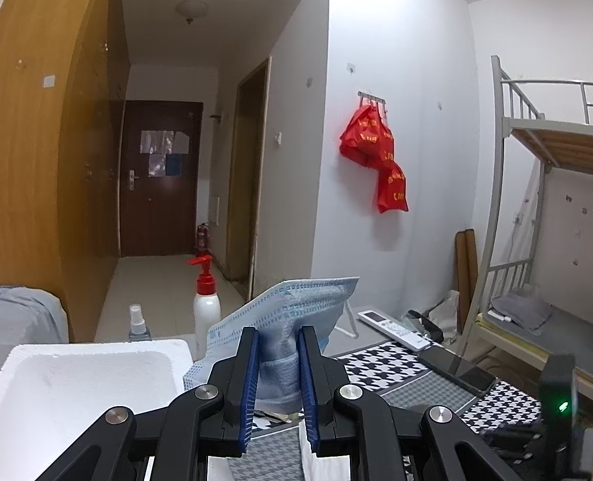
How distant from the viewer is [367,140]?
1.415 m

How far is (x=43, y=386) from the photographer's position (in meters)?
0.171

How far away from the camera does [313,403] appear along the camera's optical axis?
0.069m

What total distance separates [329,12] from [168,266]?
307.4cm

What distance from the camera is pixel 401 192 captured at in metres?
1.633

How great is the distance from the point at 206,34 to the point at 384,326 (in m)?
3.145

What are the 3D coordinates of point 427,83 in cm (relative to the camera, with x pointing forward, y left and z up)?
(172.4, -93.1, 111.2)

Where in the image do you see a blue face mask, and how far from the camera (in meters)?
(299, 304), 0.113 meters

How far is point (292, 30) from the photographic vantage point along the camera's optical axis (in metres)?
1.672

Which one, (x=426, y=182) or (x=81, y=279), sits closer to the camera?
(x=81, y=279)

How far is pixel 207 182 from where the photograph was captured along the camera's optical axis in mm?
3791

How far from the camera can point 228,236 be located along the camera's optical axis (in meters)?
2.944

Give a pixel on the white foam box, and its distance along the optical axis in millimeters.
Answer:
(92, 347), 206 millimeters

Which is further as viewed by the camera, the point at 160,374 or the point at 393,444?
the point at 160,374

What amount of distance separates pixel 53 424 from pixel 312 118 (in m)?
1.637

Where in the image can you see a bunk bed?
(568,339)

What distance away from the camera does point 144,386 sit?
0.222 m

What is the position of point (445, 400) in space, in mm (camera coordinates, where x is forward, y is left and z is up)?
(395, -253, -260)

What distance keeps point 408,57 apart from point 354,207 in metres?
1.129
